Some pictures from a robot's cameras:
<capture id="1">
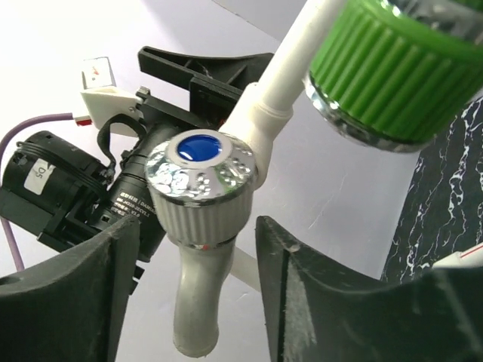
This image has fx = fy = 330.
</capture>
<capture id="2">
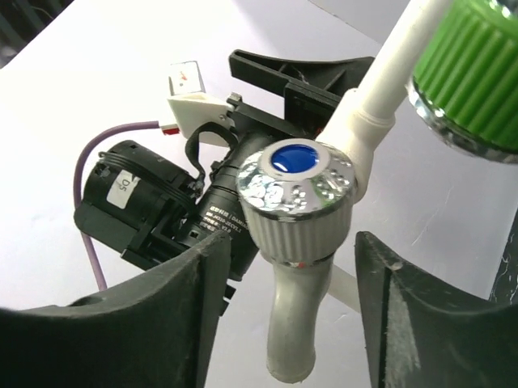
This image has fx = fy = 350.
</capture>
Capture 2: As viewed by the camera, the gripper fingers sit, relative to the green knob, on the left.
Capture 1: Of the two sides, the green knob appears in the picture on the right.
